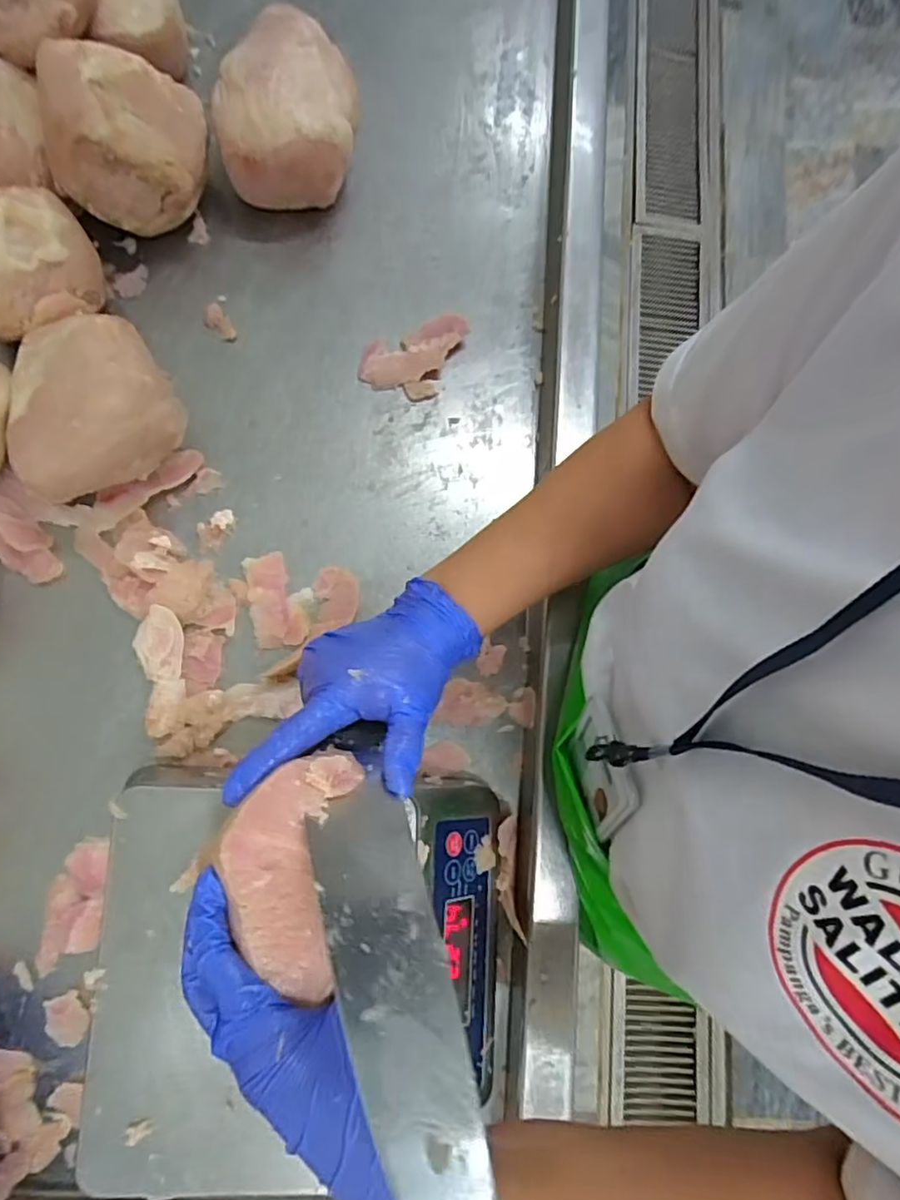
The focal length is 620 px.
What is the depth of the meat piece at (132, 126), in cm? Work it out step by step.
Opposite edges: (121, 48), (123, 231)
True size ≈ 15.6 cm
Size in pixels = √((123 - 121)² + (231 - 48)²) = 183 px
Depth = focal length · true size / size in pixels = 620 · 15.6 / 183 = 52.9 cm
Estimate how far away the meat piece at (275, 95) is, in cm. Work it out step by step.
Opposite edges: (284, 4), (284, 211)
True size ≈ 19.1 cm
Size in pixels = 211 - 4 = 207 px
Depth = focal length · true size / size in pixels = 620 · 19.1 / 207 = 57.2 cm
